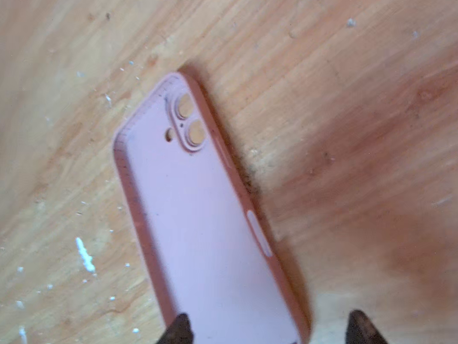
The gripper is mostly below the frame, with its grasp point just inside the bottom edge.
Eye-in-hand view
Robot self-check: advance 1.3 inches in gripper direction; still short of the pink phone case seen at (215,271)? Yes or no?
yes

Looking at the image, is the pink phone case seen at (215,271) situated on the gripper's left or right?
Left!

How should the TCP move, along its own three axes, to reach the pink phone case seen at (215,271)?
Left 1.0 inches, down 1.0 inches, forward 1.9 inches

